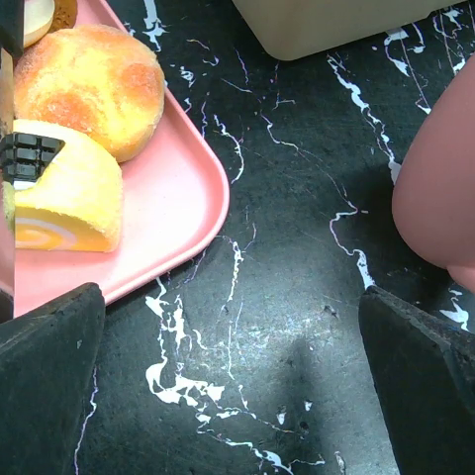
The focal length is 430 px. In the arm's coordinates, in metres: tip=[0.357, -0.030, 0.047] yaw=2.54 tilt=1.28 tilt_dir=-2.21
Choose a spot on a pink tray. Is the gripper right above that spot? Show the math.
Pink tray: at (182, 212)
Going straight down, the gripper lands at: (221, 315)
Gap right in the image: about -0.019 m
Gap up in the image: about 0.047 m
Image right, in the arm's axes = (cos(yaw), sin(yaw)) = (cos(2.54), sin(2.54)) = (-0.824, 0.566)
Image up, in the arm's axes = (-sin(yaw), cos(yaw)) = (-0.566, -0.824)
Move = gap right * image right + gap up * image up = -0.019 * (-0.824, 0.566) + 0.047 * (-0.566, -0.824) = (-0.011, -0.049) m
New position = tip + move = (0.357, -0.030) + (-0.011, -0.049) = (0.346, -0.079) m
Distance to move = sqrt((-0.011)^2 + (-0.049)^2) = 0.050 m
Lined up (within 0.02 m)? 0.050 >= 0.02, so no
